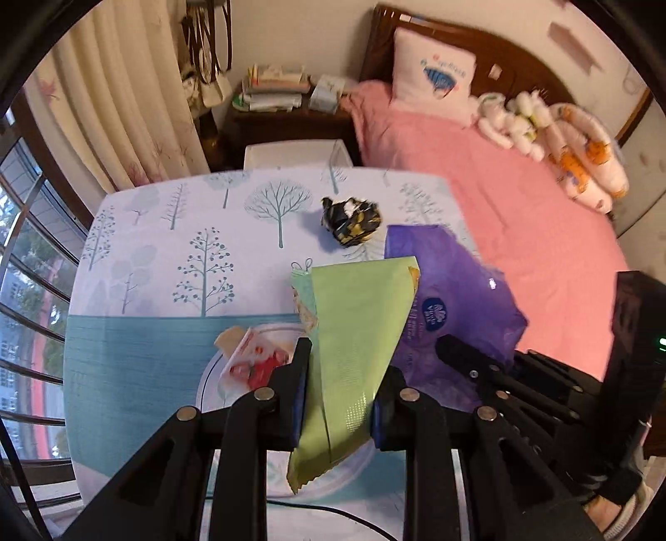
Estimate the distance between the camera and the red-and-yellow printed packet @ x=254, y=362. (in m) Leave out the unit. 0.200
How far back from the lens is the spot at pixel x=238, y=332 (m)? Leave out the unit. 0.247
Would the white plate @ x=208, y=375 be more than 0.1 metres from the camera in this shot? Yes.
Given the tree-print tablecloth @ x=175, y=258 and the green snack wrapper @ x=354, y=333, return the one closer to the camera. green snack wrapper
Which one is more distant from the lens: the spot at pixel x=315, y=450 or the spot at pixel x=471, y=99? spot at pixel x=471, y=99
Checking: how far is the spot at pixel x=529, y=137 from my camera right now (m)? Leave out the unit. 0.816
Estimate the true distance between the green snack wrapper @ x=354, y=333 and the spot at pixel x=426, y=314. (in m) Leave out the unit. 0.075
